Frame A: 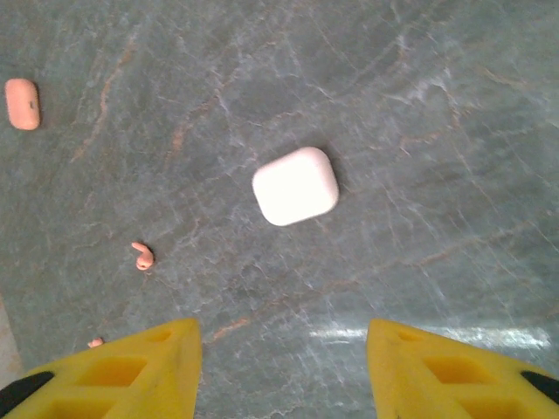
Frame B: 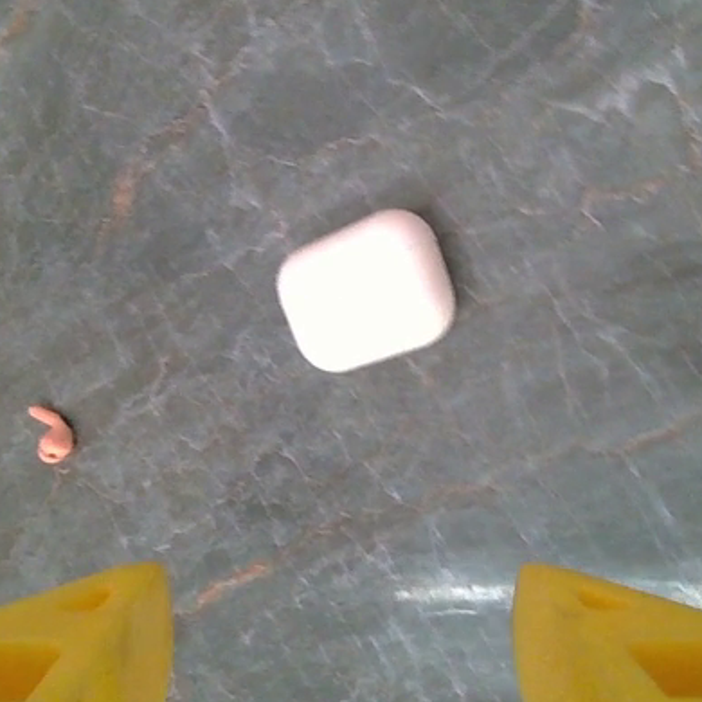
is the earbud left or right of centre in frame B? Left.
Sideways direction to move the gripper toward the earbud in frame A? Left.
